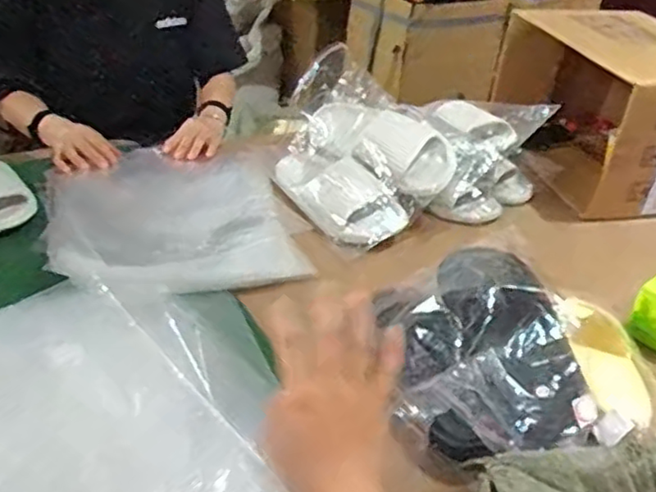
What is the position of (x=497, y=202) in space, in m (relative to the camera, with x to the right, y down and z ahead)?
(0.264, -0.067, 1.020)

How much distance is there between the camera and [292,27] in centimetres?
251.6

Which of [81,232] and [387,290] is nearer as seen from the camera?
[387,290]

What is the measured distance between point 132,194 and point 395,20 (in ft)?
4.325

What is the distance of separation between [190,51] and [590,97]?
2.489 ft

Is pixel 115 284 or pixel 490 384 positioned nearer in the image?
pixel 490 384

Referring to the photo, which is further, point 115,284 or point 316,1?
point 316,1

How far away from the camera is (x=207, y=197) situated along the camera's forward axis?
3.270ft

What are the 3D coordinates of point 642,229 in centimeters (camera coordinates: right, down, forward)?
(49.8, -2.7, 103.0)

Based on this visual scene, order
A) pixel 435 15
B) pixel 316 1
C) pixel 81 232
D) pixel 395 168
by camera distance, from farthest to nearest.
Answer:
pixel 316 1, pixel 435 15, pixel 395 168, pixel 81 232

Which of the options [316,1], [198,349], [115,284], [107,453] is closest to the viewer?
[107,453]

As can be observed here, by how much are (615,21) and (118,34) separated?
0.916 meters

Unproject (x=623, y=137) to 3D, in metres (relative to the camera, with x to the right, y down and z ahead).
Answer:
(0.435, -0.160, 0.960)

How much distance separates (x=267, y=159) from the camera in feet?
3.796

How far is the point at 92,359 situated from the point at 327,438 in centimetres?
34.4

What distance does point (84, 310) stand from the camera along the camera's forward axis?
706 millimetres

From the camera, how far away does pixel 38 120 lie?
110.8 cm

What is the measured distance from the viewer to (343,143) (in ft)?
3.306

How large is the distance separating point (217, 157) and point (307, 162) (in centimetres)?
16.4

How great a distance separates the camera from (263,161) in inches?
45.08

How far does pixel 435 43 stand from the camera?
6.628 feet

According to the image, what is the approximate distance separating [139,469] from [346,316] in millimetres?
251

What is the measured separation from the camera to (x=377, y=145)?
97.9cm
